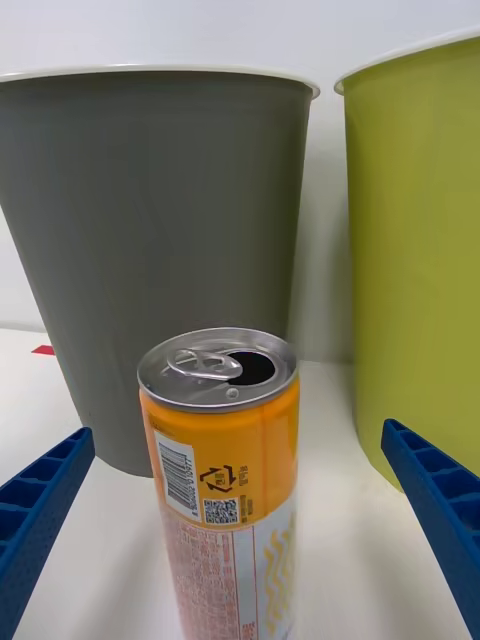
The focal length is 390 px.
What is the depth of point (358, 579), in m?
0.20
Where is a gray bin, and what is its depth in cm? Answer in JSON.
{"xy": [120, 218], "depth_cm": 17.8}
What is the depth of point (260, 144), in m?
0.18
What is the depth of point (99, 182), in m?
0.17
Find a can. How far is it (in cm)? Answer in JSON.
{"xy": [222, 430], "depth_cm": 11.0}
